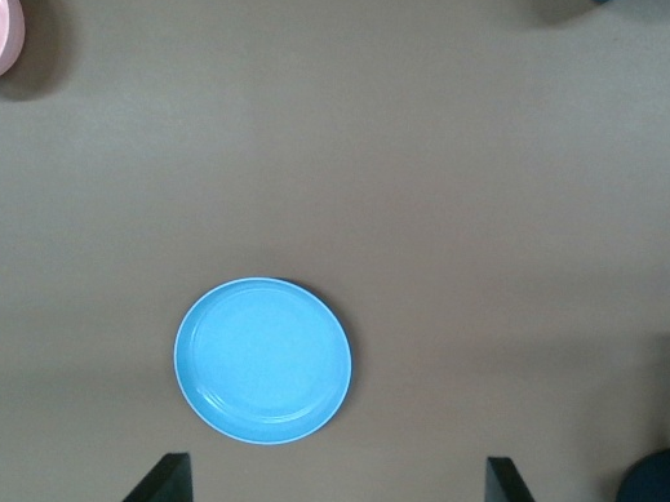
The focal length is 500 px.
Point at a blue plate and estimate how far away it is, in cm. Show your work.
Pixel: (262, 350)
Edge pixels: (174, 360), (350, 360)
Size in the image = 350 - 174 = 176 px
Real size ~ 20.1 cm
Depth = focal length * real size / size in the image = 500 * 20.1 / 176 = 57.1 cm
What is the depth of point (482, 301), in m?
0.563
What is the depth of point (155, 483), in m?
0.129
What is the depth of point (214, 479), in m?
0.616
